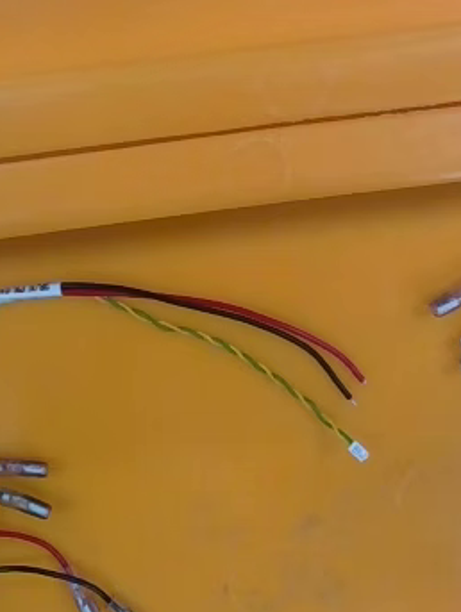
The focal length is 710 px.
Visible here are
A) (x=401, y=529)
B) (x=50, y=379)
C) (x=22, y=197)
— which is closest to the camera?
(x=22, y=197)

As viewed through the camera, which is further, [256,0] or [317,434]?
[317,434]

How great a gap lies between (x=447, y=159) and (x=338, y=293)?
0.076 metres

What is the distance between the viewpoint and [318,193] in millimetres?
149

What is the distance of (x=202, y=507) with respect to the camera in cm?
23.4

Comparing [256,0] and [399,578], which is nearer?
[256,0]

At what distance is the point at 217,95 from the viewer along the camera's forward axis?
5.63 inches

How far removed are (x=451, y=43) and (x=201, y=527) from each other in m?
0.165

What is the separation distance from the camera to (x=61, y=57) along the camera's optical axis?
0.653 ft

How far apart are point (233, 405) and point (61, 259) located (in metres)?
0.071

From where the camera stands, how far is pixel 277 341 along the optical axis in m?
0.222

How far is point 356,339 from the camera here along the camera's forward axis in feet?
0.733

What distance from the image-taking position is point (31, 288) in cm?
21.2

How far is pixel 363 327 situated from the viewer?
0.223 m

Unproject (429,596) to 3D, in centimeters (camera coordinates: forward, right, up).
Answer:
(24.8, 7.1, -10.3)

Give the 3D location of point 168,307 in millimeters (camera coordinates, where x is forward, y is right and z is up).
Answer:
(217, -19, -1)

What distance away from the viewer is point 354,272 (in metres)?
0.218

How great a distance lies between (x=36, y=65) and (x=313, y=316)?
4.31 inches

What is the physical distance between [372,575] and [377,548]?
0.011 meters

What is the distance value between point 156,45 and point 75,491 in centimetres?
14.1

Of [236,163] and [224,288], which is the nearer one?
[236,163]

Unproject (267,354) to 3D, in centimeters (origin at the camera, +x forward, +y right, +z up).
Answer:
(22.3, 1.1, -1.5)

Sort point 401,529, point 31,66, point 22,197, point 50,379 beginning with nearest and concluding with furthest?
1. point 22,197
2. point 31,66
3. point 50,379
4. point 401,529
